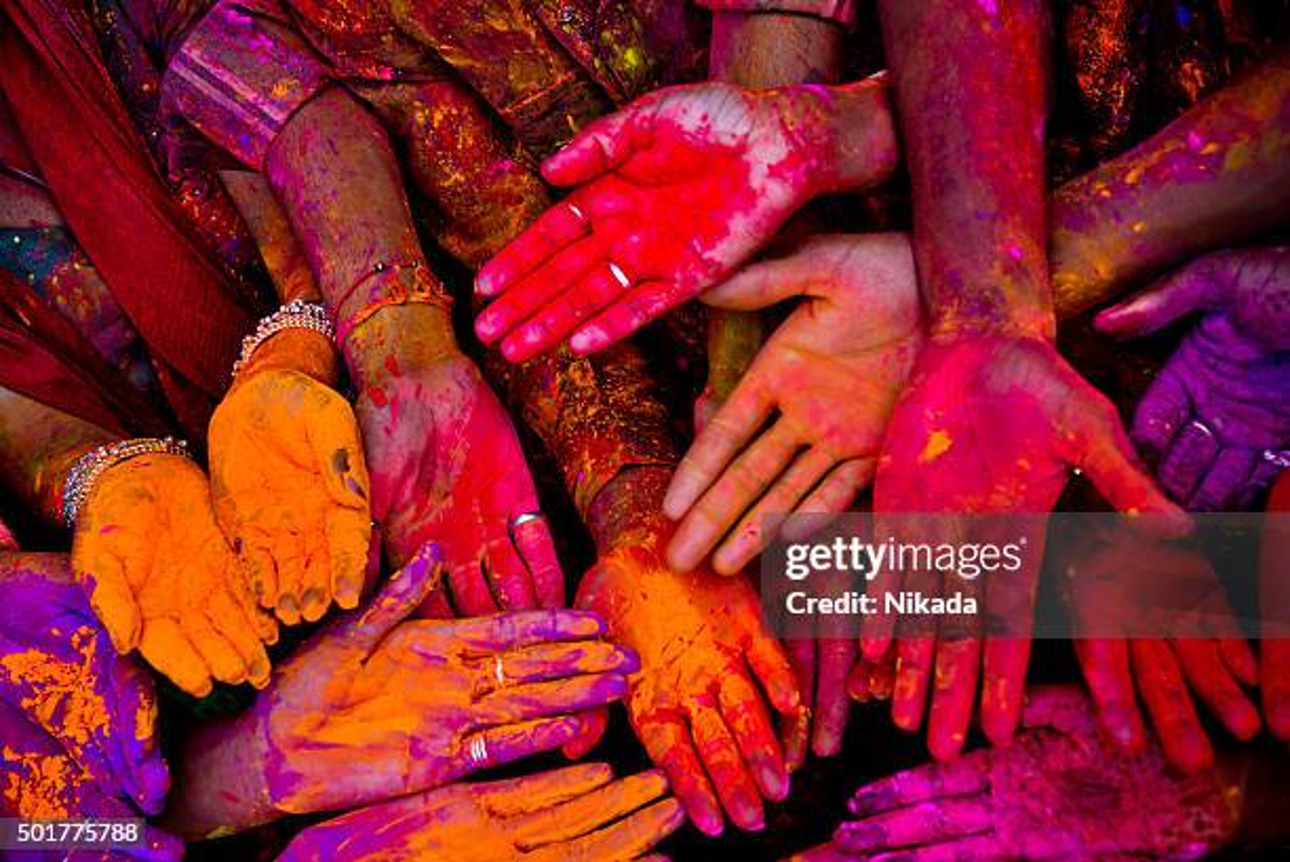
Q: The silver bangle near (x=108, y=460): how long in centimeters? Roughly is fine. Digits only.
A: 6
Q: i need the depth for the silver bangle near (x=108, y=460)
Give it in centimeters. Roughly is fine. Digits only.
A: 71
